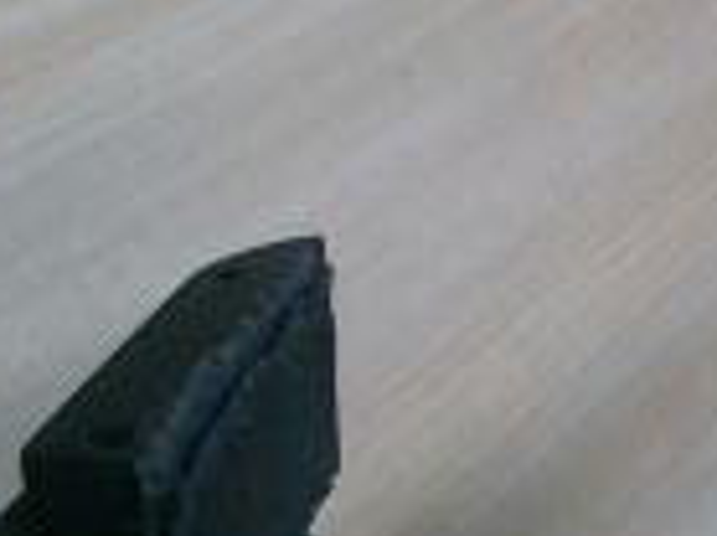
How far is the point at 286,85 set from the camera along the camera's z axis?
0.162m

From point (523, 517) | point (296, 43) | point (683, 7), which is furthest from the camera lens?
point (683, 7)

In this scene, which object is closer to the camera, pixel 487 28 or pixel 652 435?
pixel 652 435

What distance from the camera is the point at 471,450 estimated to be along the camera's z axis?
0.464ft

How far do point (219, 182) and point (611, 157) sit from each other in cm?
5.9

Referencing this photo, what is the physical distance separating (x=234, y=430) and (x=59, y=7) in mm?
103

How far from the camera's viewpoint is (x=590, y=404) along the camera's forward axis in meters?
0.148

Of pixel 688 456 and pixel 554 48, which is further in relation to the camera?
pixel 554 48

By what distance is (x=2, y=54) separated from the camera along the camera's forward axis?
0.507 ft

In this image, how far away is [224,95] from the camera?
6.26 inches

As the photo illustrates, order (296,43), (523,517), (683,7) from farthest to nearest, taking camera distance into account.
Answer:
1. (683,7)
2. (296,43)
3. (523,517)

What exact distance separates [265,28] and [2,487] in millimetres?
73

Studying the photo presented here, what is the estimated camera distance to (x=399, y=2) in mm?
175

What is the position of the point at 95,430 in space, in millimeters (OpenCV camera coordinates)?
(-14, 9, 67)

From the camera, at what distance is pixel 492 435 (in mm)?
143

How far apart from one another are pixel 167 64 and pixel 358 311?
4.3cm

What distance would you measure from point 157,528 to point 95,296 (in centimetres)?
7.9

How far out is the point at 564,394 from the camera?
0.485ft

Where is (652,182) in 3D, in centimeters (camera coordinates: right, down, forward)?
(4.6, -1.3, 16.9)

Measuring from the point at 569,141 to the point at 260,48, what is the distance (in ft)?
0.155

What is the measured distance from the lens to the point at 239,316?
77 millimetres

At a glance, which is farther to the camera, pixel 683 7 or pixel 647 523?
pixel 683 7

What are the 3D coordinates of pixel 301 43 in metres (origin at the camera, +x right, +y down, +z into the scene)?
(-0.007, -0.032, 0.167)
